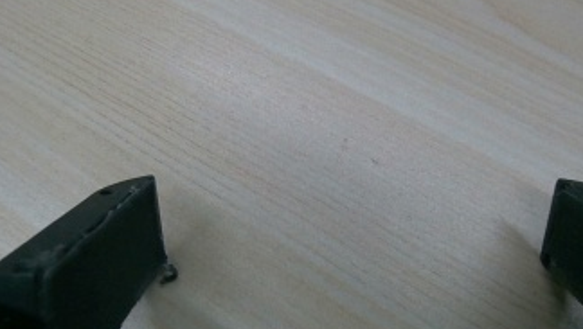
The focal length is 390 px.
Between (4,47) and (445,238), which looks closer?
(445,238)

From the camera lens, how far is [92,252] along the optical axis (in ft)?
0.213

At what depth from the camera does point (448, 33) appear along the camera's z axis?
5.11 inches

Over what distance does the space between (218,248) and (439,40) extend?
0.097m

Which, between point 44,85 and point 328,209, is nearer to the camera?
point 328,209

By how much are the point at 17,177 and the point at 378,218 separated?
10.2 centimetres

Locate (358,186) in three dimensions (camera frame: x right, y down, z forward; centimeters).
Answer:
(1.9, 0.6, 10.8)

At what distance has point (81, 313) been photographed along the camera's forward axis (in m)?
0.063

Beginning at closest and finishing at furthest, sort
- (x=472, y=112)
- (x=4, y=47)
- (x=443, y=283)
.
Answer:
(x=443, y=283) → (x=472, y=112) → (x=4, y=47)

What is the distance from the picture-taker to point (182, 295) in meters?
0.098

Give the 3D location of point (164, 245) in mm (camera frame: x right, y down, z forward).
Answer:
(-33, 21, 104)

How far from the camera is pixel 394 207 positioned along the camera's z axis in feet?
0.343

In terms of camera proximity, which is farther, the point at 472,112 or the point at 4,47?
the point at 4,47

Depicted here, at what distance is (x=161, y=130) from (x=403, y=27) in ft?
0.284

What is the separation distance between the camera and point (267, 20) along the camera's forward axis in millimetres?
136

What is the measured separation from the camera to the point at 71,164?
11.6cm

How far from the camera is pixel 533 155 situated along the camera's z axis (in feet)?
0.357

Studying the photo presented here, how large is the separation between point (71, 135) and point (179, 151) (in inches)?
1.32

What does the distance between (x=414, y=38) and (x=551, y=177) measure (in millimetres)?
61

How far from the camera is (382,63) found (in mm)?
126

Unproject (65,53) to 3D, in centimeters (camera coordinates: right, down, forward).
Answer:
(-7.5, -3.7, 13.5)

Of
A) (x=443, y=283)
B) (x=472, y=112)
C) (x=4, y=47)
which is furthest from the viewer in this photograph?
(x=4, y=47)
